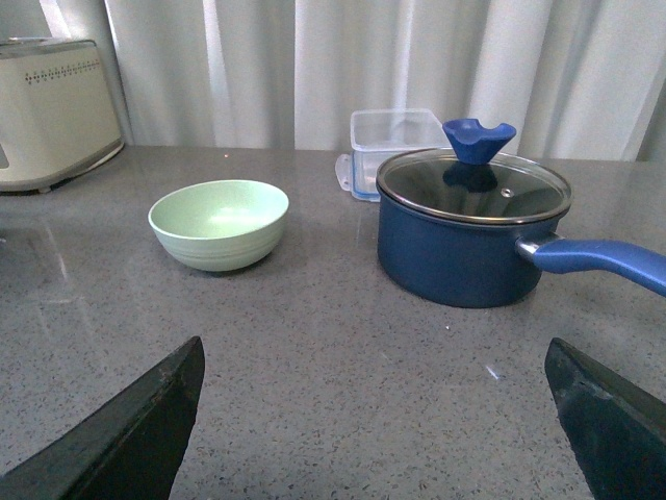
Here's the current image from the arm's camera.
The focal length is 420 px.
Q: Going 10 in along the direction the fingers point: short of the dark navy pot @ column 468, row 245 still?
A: No
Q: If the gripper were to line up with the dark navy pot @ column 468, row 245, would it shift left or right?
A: right
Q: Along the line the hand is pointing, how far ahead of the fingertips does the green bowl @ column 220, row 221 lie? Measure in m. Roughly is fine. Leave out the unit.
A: 0.35
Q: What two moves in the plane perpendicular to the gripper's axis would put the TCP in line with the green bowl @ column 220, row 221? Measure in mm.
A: 138 left, 133 down
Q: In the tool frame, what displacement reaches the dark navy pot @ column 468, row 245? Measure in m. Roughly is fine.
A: 0.10 right, 0.09 down, 0.21 forward
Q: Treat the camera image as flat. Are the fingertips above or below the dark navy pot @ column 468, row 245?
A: Below
